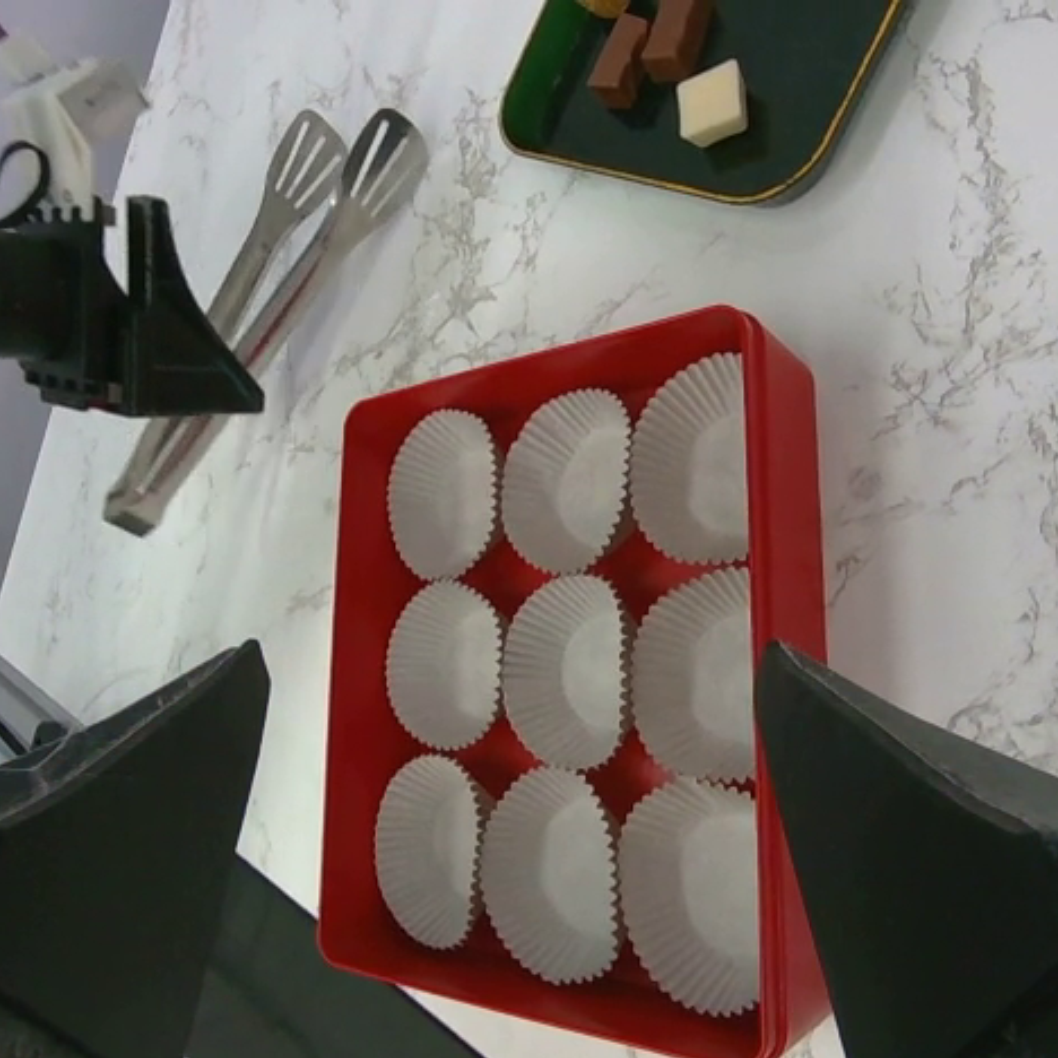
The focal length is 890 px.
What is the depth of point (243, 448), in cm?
56.7
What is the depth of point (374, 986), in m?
0.43
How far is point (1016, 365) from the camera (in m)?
0.30
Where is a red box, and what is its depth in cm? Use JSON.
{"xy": [794, 566], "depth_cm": 30.2}
